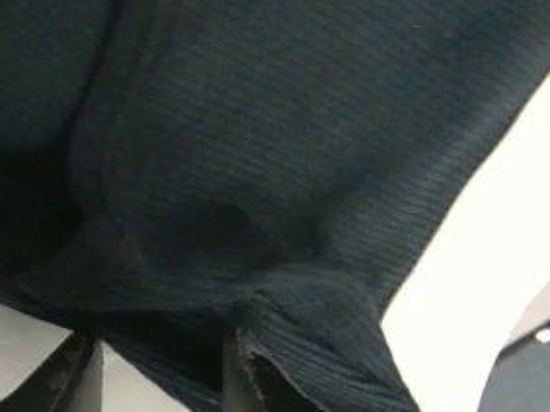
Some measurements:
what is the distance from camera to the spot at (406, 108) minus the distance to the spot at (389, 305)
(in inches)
-1.1 inches.
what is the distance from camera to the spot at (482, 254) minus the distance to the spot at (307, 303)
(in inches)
1.4 inches.
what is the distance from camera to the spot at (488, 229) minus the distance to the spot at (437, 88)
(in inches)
1.2 inches.
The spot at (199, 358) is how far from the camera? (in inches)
5.8 inches.
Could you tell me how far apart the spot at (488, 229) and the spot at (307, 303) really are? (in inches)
2.2 inches.
